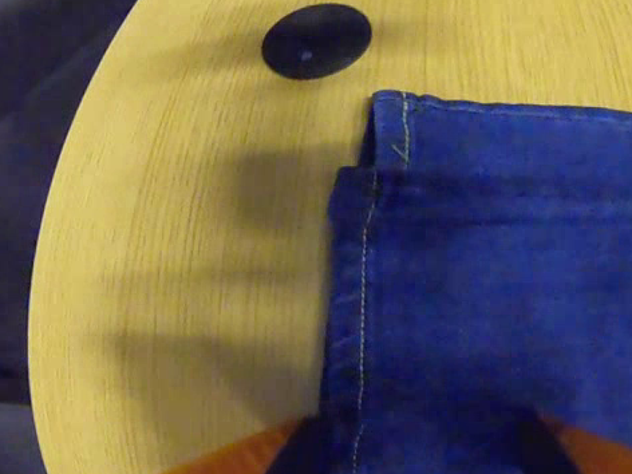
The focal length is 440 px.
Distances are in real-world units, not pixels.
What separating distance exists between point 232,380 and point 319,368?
3.4 cm

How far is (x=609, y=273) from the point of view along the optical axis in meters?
0.118

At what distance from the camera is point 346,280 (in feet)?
0.467

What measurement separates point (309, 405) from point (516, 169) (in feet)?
0.389

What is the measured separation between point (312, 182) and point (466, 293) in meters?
0.073

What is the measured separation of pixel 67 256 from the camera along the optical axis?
0.593 feet

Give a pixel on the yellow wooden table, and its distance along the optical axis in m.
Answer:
(213,206), 0.167 m

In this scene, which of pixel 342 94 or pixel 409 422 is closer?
pixel 409 422

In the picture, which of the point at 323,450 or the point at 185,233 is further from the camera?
the point at 185,233

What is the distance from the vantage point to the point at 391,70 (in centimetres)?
16.4

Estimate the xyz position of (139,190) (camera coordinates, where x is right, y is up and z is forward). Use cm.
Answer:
(-7.9, 2.2, 17.8)

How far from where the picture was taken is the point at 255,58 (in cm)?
18.1

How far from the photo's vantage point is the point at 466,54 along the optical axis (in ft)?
0.520

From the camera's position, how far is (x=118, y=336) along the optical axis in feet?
0.539

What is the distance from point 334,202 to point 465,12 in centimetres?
11.9

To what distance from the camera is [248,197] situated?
165mm

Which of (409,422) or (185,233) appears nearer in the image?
(409,422)

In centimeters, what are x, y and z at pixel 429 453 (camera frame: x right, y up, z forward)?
(3.2, -7.9, 11.8)
